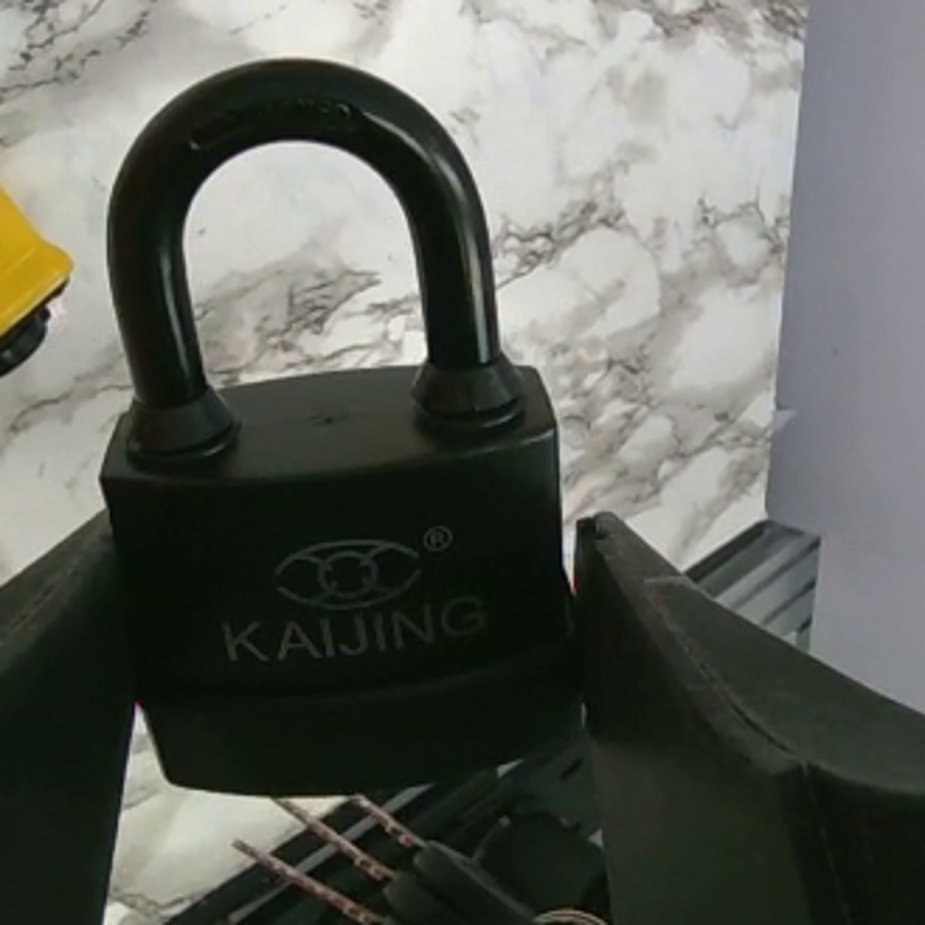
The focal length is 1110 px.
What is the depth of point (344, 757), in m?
0.135
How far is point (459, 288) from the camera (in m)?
0.119
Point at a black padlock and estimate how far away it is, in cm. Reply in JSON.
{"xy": [338, 538], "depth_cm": 12.2}
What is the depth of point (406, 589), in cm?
12.6
